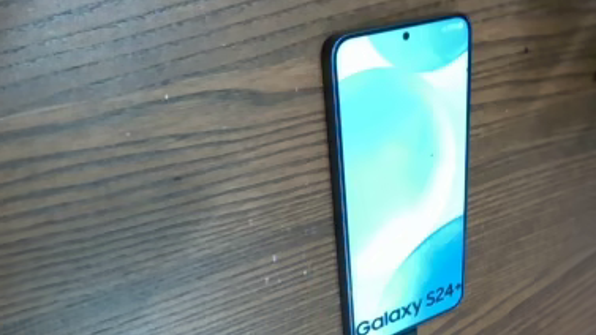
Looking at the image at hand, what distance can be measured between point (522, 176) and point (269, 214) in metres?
0.163

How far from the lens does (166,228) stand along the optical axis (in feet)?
0.652

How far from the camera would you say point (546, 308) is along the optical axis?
356mm

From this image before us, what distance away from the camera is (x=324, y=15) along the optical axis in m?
0.212

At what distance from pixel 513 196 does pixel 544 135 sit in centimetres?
3.9

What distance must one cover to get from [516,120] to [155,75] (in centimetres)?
19.9

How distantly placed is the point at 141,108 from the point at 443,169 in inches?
5.83

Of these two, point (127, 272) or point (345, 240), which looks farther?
point (345, 240)

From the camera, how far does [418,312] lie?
0.276 metres

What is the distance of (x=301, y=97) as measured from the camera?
0.707 ft

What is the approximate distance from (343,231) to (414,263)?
0.051m

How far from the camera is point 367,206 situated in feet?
0.786

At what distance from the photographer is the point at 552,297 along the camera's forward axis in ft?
1.170

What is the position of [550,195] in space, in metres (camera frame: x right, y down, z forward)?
(0.153, 0.017, 0.324)

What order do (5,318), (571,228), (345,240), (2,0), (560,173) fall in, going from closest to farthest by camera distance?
(2,0)
(5,318)
(345,240)
(560,173)
(571,228)

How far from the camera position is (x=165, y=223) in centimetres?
19.8

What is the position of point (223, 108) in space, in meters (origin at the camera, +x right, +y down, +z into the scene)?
(-0.029, -0.023, 0.199)

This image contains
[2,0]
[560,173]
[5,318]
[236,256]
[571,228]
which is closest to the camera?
[2,0]

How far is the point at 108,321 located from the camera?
19.5 cm

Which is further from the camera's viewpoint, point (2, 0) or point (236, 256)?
point (236, 256)

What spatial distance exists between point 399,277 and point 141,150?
146mm

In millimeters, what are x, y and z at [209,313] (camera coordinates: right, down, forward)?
(-39, 64, 219)

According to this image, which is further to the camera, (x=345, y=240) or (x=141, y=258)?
(x=345, y=240)
